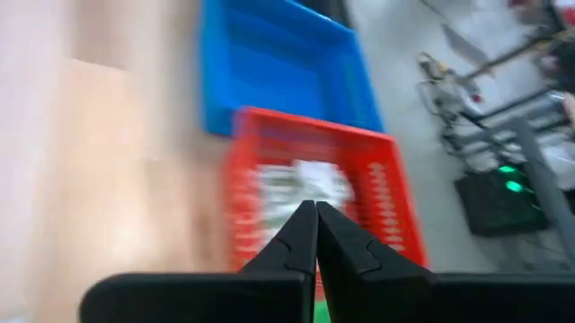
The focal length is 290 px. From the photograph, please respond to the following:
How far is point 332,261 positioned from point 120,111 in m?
0.168

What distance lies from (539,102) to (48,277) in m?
3.362

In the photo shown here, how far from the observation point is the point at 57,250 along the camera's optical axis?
14.2 cm

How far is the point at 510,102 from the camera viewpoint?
2.711m

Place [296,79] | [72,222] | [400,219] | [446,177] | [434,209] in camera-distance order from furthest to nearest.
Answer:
[446,177]
[434,209]
[296,79]
[400,219]
[72,222]

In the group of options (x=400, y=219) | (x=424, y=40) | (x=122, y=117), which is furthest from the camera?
(x=424, y=40)

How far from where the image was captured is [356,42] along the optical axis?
0.896 feet

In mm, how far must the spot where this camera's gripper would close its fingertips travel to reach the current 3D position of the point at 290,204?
118

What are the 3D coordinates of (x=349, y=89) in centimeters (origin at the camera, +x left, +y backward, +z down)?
(-5.8, -27.3, -6.8)

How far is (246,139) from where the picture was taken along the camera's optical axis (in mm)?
161

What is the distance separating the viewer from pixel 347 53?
0.279m

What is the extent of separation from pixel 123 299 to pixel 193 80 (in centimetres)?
20.9

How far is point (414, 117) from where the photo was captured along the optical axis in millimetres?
2363

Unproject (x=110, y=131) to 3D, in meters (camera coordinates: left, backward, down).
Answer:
(0.107, -0.175, -0.018)

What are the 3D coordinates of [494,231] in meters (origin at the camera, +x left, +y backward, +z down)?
(-1.582, -2.218, 0.537)

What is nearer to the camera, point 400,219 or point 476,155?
point 400,219

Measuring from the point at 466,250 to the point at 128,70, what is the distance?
2.484 meters

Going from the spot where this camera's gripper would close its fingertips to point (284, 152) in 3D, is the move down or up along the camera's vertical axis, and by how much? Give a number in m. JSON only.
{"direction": "up", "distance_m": 0.025}

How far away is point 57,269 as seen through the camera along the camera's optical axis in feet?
0.458

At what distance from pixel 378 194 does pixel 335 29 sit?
154 millimetres

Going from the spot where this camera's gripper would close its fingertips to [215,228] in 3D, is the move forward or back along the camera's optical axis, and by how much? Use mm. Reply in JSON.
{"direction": "forward", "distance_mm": 84}

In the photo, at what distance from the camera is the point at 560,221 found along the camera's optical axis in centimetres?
187.7

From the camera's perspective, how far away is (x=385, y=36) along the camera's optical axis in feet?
8.433

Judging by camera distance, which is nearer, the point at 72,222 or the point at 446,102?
the point at 72,222

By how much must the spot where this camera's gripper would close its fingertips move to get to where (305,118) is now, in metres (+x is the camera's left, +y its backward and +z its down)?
(-0.001, -0.084, -0.047)

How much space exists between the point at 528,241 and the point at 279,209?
308.5cm

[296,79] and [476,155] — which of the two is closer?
[296,79]
